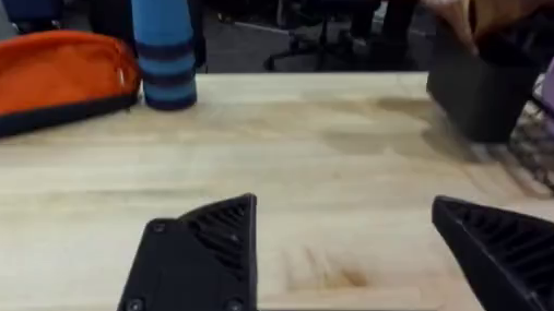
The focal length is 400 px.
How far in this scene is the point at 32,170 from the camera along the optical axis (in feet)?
1.436

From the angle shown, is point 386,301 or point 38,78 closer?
point 386,301

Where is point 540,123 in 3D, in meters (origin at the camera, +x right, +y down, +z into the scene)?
(0.366, -0.044, 0.574)

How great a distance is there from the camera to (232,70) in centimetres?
261.6

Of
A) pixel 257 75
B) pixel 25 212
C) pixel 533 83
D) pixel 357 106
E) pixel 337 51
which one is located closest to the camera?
pixel 25 212

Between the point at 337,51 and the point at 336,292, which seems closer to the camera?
the point at 336,292

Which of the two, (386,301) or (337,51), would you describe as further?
(337,51)

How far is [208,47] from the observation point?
2872 mm

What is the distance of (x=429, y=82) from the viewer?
0.559 m

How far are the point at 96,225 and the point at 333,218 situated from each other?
0.781 ft

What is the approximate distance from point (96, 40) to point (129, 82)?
6.5 cm

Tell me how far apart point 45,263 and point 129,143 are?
18.5 cm

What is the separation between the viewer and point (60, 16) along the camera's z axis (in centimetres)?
275.8

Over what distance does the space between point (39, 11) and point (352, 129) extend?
108.94 inches

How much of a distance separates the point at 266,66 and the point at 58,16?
4.812ft

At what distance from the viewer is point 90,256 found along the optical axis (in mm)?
353

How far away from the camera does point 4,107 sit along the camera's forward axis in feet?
1.542

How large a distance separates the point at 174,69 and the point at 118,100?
93 millimetres

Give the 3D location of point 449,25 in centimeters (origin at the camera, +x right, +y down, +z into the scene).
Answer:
(20.4, -15.3, 48.8)

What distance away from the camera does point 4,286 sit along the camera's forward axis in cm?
32.4

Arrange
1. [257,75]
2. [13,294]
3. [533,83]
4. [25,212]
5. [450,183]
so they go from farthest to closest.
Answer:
[257,75] → [450,183] → [533,83] → [25,212] → [13,294]

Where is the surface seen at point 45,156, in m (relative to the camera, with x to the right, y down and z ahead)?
(-0.274, 0.001, 0.458)

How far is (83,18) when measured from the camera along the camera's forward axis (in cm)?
294.3
